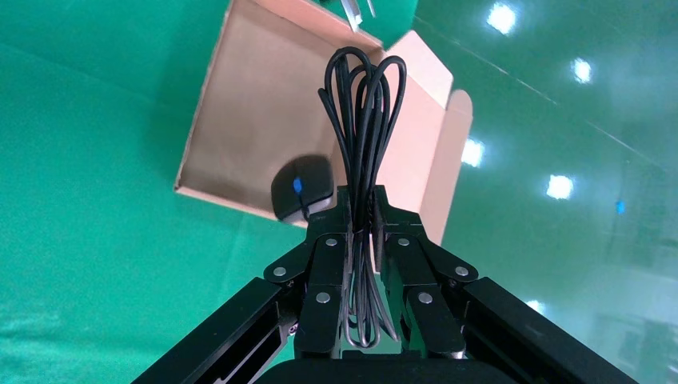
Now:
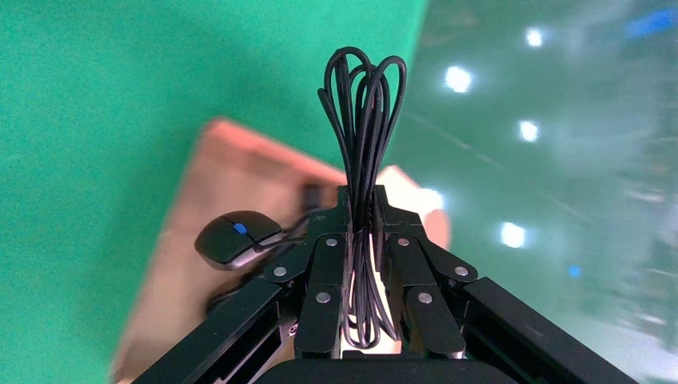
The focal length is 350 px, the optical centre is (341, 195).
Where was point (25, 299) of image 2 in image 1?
[111, 130]
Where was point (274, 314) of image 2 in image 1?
on the gripper
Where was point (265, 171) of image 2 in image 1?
[299, 42]
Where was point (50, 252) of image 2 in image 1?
[125, 94]
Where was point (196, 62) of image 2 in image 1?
out of view
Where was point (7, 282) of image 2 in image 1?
[96, 114]
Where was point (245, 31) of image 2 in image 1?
out of view
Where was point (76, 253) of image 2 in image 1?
[144, 97]
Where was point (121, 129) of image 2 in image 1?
out of view
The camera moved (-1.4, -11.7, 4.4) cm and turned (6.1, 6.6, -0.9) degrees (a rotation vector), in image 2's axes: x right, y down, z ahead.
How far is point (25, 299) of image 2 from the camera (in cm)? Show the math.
In image 1: (111, 130)
Lens distortion: small
Corrected for the turn = (111, 130) rotated by (-6.1, -6.6, 0.9) degrees = (53, 160)
Disparity in y = 160 - 299 = -139 px
Pixels from centre = 160 - 195 = -35 px
Depth = (focal length * move down - pixels from centre * move ahead) / disparity = (350 * (-11.7) - (-35) * 4.4) / (-139) = (-4095 - (-154)) / (-139) = -3941 / (-139) = 28.4 cm
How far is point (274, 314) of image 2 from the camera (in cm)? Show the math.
In image 1: it moves with the camera, so can't triangulate
Estimated depth ≈ 9.4 cm
